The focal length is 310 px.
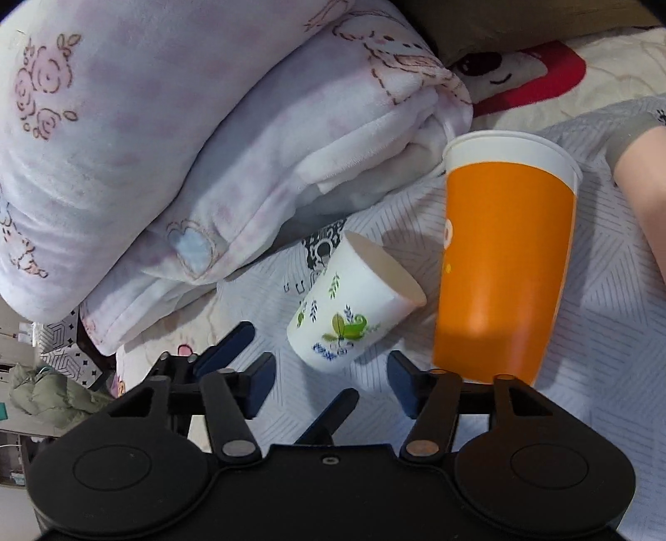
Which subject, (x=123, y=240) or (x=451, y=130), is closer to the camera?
(x=451, y=130)

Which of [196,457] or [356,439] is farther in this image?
[356,439]

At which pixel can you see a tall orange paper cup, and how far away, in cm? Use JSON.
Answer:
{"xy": [504, 266], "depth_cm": 12.6}

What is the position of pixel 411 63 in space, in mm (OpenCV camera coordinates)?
(54, -149, 157)

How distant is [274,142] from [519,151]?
15.1cm

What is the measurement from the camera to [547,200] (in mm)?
116

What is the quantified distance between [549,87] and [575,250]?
0.545ft

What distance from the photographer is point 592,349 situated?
13.4cm

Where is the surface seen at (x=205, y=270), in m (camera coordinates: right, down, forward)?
(-0.125, -0.020, 0.297)

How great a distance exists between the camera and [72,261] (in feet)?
0.758

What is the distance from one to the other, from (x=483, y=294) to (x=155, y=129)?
0.208 metres

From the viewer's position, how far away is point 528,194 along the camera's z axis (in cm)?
11.8

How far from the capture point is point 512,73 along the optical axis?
214 mm

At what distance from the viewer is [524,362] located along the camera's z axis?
0.122 meters

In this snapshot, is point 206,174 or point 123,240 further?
point 123,240

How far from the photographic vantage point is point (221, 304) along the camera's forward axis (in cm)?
34.4

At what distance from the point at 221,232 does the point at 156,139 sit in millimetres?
112

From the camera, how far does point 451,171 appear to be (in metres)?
0.157
